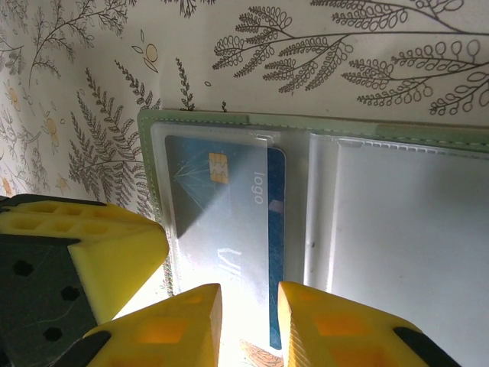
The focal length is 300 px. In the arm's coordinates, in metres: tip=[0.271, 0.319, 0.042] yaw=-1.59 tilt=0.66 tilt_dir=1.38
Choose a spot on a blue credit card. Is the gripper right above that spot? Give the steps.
Blue credit card: pixel (228, 185)
Going straight down, the gripper lands at: (282, 267)
Offset right in the picture: about -0.023 m
Offset up in the picture: about 0.028 m
Picture right, in the arm's axes = (cos(yaw), sin(yaw)) = (cos(-1.59), sin(-1.59)) = (-0.019, -1.000)
Picture up, in the arm's axes = (-sin(yaw), cos(yaw)) = (1.000, -0.019)
Move = offset right * picture right + offset up * picture up = -0.023 * (-0.019, -1.000) + 0.028 * (1.000, -0.019) = (0.028, 0.022) m
New position = tip + move = (0.271, 0.319) + (0.028, 0.022) = (0.299, 0.341) m
Distance to move = sqrt(0.028^2 + 0.022^2) = 0.036 m
Lined up (within 0.02 m)? 0.036 >= 0.02, so no
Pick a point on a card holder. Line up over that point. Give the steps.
Card holder: pixel (383, 210)
Going straight down, the gripper lands at: (282, 267)
Offset right in the picture: about 0.029 m
Offset up in the picture: about 0.030 m
Picture right, in the arm's axes = (cos(yaw), sin(yaw)) = (cos(-1.59), sin(-1.59)) = (-0.019, -1.000)
Picture up, in the arm's axes = (-sin(yaw), cos(yaw)) = (1.000, -0.019)
Move = offset right * picture right + offset up * picture up = 0.029 * (-0.019, -1.000) + 0.030 * (1.000, -0.019) = (0.029, -0.030) m
New position = tip + move = (0.271, 0.319) + (0.029, -0.030) = (0.300, 0.289) m
Distance to move = sqrt(0.029^2 + (-0.030)^2) = 0.042 m
Lined up to begin with (within 0.02 m)? 0.042 >= 0.02, so no
